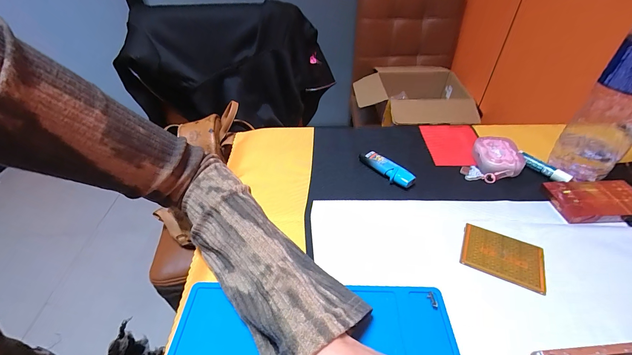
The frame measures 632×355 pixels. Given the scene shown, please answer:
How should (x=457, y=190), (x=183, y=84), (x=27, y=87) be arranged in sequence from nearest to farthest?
1. (x=27, y=87)
2. (x=457, y=190)
3. (x=183, y=84)

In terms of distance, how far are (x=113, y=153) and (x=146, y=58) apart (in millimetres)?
569

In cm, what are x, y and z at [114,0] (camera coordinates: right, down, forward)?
(-95.9, -84.1, 137.1)

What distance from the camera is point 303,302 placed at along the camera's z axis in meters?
0.204

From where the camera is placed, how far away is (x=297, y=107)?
0.820 meters

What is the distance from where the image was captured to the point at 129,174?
0.834ft

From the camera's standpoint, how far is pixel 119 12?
1.406 metres

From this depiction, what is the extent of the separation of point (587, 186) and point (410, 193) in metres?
0.211

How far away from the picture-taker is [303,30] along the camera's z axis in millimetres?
806

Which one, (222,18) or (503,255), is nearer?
(503,255)

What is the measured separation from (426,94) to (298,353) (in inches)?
47.41

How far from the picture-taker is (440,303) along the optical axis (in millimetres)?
256

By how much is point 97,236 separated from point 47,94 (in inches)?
54.15

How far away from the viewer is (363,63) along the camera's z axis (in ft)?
4.076

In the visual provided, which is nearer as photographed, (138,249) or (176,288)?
(176,288)

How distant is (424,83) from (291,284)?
113.4 cm

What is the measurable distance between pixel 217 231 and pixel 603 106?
0.438 meters

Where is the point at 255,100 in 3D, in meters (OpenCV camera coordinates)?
(-0.169, -0.216, 0.808)

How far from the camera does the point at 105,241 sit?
1.255 metres

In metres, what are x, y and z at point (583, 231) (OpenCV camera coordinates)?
(0.291, 0.059, 0.314)

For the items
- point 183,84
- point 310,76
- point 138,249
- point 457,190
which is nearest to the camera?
point 457,190

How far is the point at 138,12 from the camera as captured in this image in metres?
0.733

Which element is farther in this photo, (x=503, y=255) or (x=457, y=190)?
(x=457, y=190)
